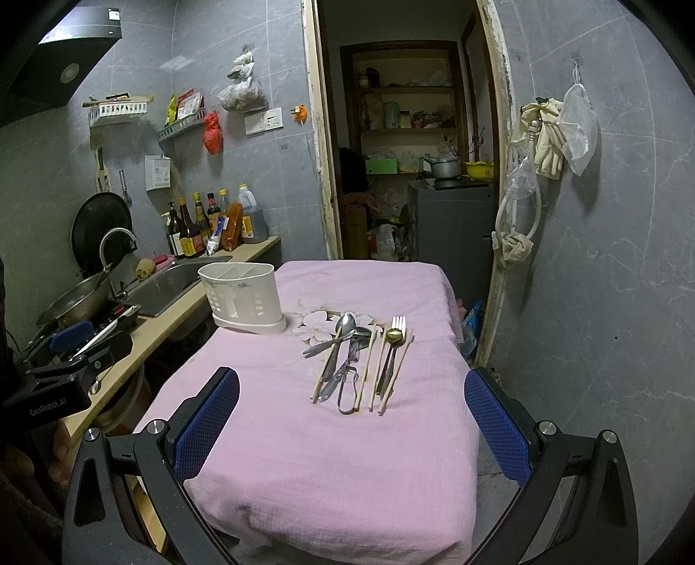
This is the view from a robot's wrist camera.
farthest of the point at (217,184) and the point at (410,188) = The point at (410,188)
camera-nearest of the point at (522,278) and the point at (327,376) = The point at (327,376)
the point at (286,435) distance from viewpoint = 12.0in
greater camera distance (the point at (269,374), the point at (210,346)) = The point at (210,346)
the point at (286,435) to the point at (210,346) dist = 11.3in
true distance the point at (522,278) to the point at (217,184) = 55.8in
